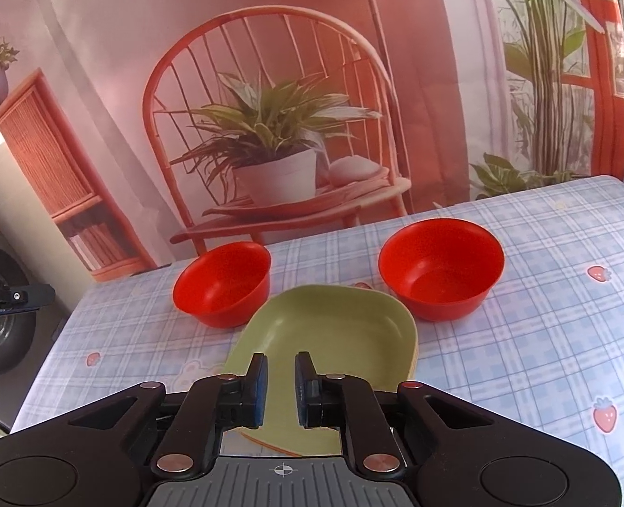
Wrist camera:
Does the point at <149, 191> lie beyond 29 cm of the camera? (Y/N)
Y.
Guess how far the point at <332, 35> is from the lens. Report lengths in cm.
The camera is 43.4 cm from the point at <332, 35>.
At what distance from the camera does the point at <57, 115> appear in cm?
That's 47.5 cm.
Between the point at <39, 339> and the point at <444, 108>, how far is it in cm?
I'd say 150.2 cm.
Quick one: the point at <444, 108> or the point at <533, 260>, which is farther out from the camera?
The point at <444, 108>, I'd say.
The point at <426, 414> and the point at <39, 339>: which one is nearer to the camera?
The point at <426, 414> is the nearer one.
